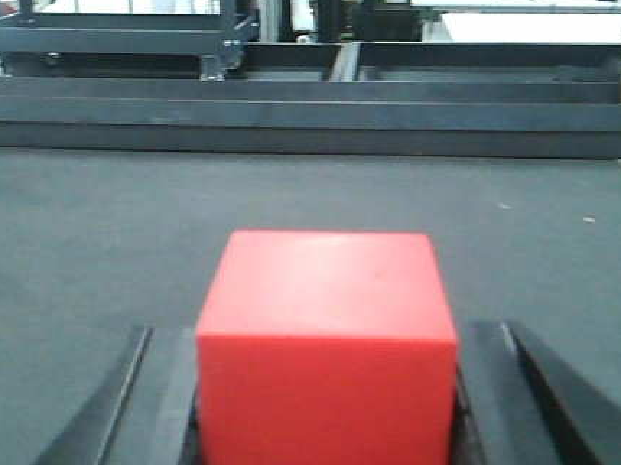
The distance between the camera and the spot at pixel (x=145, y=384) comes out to 10 centimeters.
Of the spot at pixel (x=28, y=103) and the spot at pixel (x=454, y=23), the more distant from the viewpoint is the spot at pixel (x=454, y=23).
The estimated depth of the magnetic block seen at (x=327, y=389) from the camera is 9 centimeters.
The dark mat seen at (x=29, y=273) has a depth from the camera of 72 centimeters.
